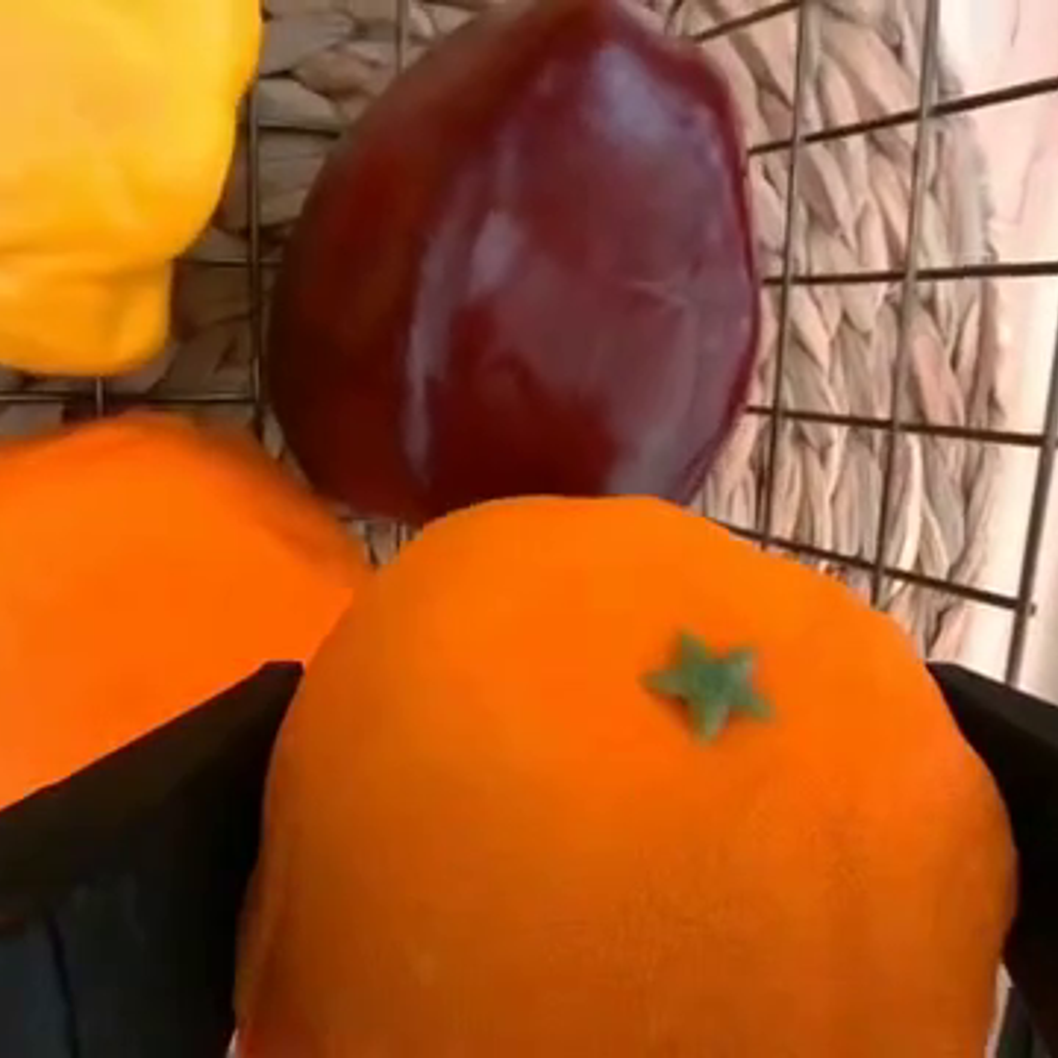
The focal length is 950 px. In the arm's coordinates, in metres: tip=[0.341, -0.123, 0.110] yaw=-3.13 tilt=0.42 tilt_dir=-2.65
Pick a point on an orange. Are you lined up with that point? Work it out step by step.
Orange: pixel (612, 780)
Spot straight below the gripper: (624, 696)
Error right in the picture ~ -0.018 m
Error up in the picture ~ 0.007 m (measured parallel to the ground, though from here the point appears below the landing spot)
Picture right, in the arm's axes = (cos(yaw), sin(yaw)) = (cos(-3.13), sin(-3.13)) = (-1.000, -0.012)
Picture up, in the arm's axes = (-sin(yaw), cos(yaw)) = (0.012, -1.000)
Move = error right * picture right + error up * picture up = -0.018 * (-1.000, -0.012) + 0.007 * (0.012, -1.000) = (0.018, -0.007) m
Target = tip + move = (0.341, -0.123) + (0.018, -0.007) = (0.359, -0.130) m
Length of the move = sqrt(0.018**2 + (-0.007)**2) = 0.019 m
Lined up (within 0.02 m)? 0.019 < 0.02, so yes
